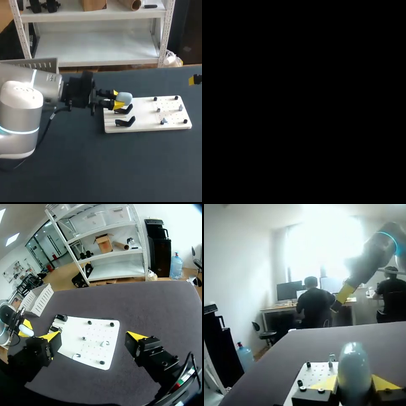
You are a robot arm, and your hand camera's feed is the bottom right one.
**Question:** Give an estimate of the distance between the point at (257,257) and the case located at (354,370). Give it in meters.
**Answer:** ~2.76 meters

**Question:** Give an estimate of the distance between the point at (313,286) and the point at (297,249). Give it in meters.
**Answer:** ~1.38 meters

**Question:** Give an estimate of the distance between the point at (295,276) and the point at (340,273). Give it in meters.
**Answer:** ~0.94 meters

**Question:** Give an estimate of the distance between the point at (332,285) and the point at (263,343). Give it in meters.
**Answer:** ~1.62 meters

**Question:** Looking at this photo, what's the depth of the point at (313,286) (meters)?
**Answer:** About 1.87 meters.

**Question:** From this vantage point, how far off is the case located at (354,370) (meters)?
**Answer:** 0.08 meters from the camera.

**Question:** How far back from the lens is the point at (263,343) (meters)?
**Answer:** I'd estimate 2.48 meters.

